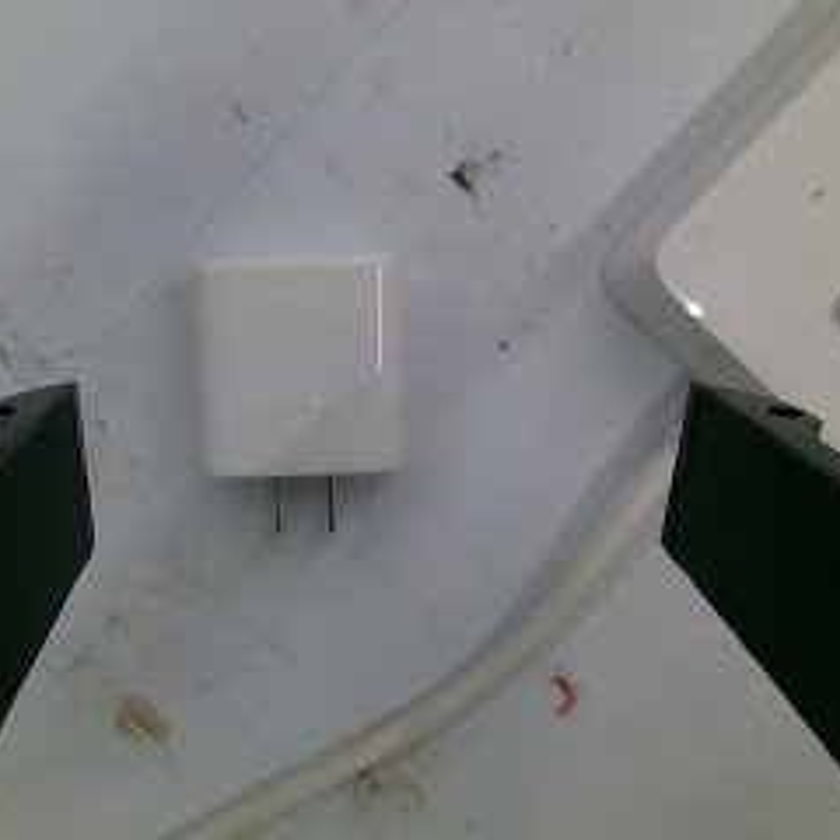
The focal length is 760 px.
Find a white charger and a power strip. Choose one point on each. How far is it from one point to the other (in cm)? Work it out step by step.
White charger: at (299, 316), depth: about 17.1 cm
Power strip: at (834, 267), depth: about 16.1 cm
Difference in the image plane: about 11.5 cm
Depth difference = 17.1 - 16.1 = 1.0 cm
Total distance = sqrt(difference in the image plane^2 + depth difference^2) = sqrt(11.5^2 + 1.0^2) = 11.5 cm
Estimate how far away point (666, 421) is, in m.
0.193
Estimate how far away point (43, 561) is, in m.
0.095
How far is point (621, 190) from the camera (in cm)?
18.8
